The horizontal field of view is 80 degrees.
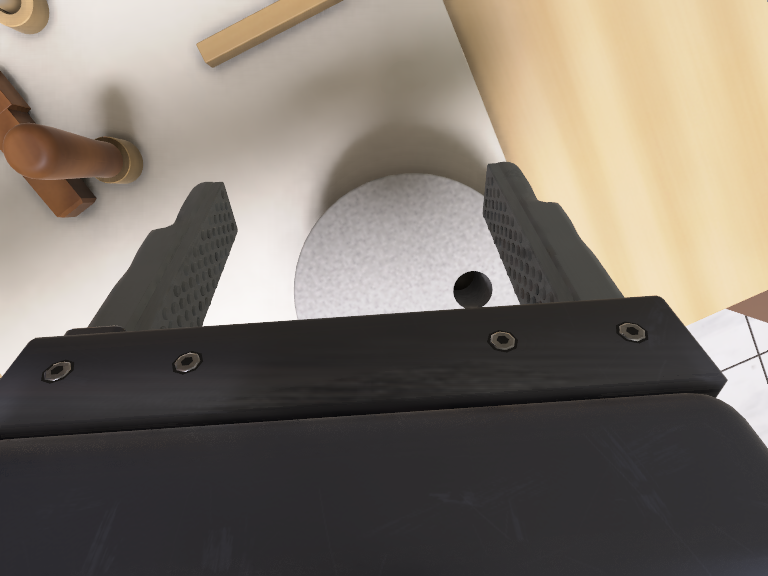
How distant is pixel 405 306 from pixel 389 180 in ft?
0.22

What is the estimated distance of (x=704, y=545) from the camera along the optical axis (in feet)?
0.16

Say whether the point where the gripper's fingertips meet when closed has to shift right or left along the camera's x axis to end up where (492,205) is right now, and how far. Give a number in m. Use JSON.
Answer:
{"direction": "right", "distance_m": 0.044}

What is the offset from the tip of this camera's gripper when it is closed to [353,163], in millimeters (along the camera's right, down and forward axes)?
(-11, -49, 133)

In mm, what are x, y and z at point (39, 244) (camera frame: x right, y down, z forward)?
(-229, -29, 303)

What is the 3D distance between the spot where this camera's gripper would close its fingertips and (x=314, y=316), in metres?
0.11

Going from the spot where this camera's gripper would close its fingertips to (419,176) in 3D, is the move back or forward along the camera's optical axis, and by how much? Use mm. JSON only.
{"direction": "forward", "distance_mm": 75}

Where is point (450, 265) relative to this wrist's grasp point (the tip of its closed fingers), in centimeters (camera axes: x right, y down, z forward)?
(4.5, 2.0, 8.5)

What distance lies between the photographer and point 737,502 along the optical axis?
0.167 feet

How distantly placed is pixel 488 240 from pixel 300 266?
0.10 m

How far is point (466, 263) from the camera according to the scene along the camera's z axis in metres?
0.24

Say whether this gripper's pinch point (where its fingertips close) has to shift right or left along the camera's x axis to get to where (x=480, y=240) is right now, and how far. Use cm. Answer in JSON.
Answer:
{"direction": "right", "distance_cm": 6.1}

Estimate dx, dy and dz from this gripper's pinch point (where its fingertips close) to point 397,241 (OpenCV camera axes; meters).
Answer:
(0.016, 0.007, 0.082)

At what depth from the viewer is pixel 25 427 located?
0.212ft

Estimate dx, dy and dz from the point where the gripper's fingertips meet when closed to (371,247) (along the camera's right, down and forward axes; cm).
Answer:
(0.2, 1.0, 8.3)

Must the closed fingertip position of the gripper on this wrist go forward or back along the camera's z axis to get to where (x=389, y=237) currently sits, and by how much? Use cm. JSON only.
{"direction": "forward", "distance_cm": 8.1}

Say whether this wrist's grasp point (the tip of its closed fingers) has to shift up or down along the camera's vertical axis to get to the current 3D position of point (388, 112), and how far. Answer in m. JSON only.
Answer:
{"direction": "up", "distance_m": 0.079}

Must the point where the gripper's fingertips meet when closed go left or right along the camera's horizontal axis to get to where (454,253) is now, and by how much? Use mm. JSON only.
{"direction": "right", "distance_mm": 47}

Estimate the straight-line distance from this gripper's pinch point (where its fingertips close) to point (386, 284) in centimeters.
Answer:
9.2

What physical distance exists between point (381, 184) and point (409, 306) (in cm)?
6.7
